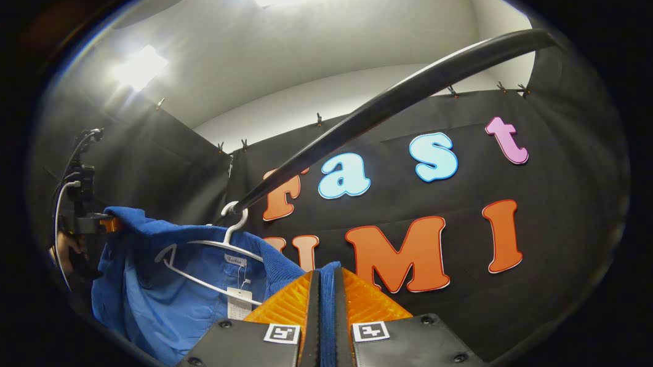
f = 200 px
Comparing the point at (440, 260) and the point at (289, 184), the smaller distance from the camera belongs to the point at (440, 260).
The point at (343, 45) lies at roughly 139.1cm from the camera.
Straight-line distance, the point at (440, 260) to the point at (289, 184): 72.7cm.
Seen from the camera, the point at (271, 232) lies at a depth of 84.0cm.
